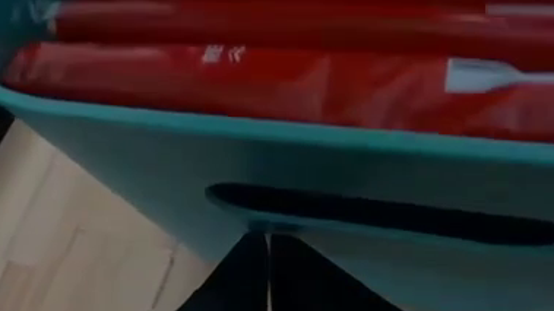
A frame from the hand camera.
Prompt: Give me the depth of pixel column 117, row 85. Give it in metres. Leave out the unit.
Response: 0.090

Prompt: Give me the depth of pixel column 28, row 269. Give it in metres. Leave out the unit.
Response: 0.184

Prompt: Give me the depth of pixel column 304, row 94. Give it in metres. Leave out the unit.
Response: 0.087

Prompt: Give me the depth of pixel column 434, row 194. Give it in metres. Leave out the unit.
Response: 0.073

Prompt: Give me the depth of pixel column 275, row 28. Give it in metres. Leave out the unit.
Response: 0.102

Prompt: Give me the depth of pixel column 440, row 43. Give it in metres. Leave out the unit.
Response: 0.097

